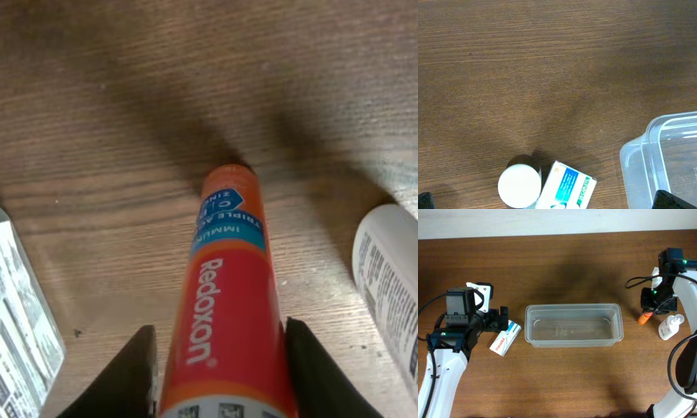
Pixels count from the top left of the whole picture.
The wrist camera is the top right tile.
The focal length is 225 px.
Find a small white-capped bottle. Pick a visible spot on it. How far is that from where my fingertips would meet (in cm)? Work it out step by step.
Where the fingertips would meet: at (543, 203), depth ≈ 9.5 cm
Small white-capped bottle: at (519, 185), depth ≈ 15.4 cm
Ahead = object depth - fingertip depth = 15.4 - 9.5 = 5.9 cm
Right of the fingertips ≈ -1.7 cm
Down from the fingertips ≈ 0.8 cm
Straight-line distance = √(ahead² + right² + down²) = √(5.9² + (-1.7)² + 0.8²) = 6.2 cm
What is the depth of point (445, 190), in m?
0.256
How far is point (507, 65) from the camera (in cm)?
29.8
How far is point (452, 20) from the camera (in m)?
0.311
